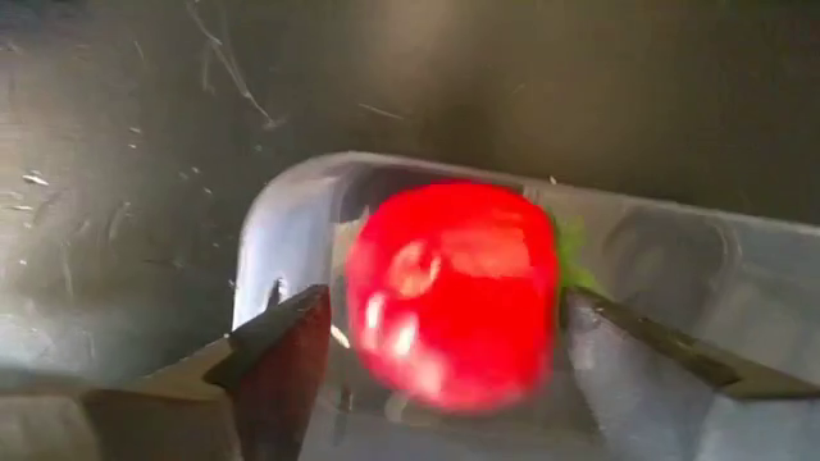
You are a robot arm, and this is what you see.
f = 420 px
Teleop question: on the wrist feed, do I drive up or down to aim at the red tomato at (451, 269)? up
